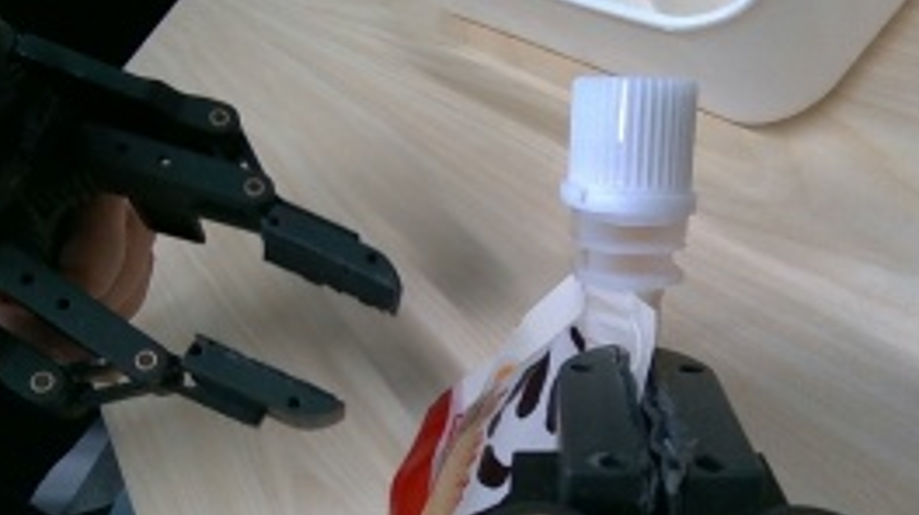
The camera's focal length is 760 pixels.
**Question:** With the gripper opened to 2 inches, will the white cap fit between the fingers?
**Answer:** yes

